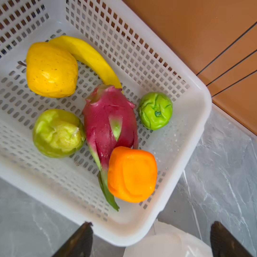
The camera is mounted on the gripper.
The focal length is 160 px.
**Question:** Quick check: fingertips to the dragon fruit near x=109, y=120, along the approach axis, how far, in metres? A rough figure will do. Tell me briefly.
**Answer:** 0.15 m from the fingertips.

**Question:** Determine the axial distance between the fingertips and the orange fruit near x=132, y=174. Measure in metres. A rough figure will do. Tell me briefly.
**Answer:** That'd be 0.11 m.

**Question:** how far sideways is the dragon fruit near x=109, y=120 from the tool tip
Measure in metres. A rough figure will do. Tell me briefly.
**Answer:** Close to 0.06 m left.

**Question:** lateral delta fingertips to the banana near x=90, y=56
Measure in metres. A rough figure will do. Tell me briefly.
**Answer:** Estimate: 0.11 m left.

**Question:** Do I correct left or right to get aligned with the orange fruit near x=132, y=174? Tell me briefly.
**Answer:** Left, that's it.

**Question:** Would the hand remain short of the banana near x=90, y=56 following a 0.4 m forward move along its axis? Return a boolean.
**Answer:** False

